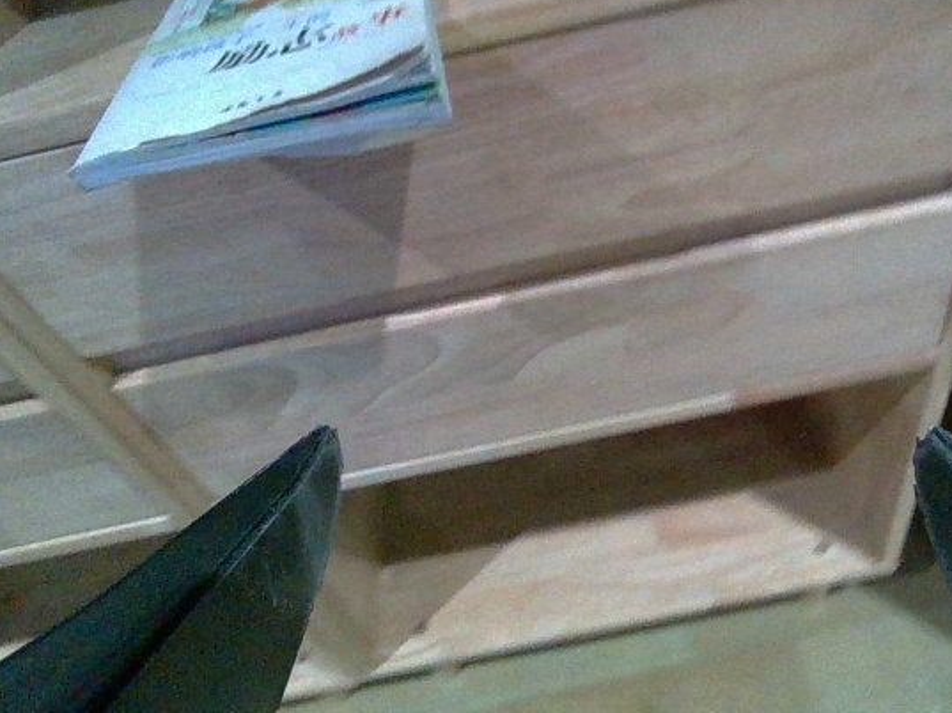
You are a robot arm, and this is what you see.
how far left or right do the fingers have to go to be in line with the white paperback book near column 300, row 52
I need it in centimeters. left: 12.4
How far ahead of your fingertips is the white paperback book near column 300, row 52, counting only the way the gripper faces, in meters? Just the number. 0.241
